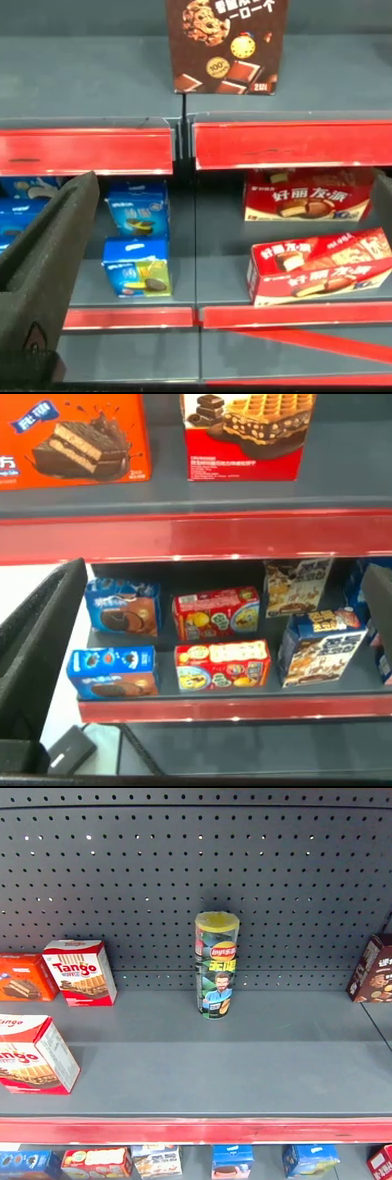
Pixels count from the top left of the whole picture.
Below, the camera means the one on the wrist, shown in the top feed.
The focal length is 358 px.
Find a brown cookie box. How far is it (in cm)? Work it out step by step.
Pixel: (224, 44)
Opposite edges: (170, 47), (282, 47)
Size in pixels = 282 − 170 = 112 px
Real size ≈ 9.1 cm
Distance from the camera = focal length × real size / size in pixels = 358 × 9.1 / 112 = 29.1 cm
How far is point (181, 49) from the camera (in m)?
0.295
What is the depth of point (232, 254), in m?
0.659
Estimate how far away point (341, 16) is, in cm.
42.3
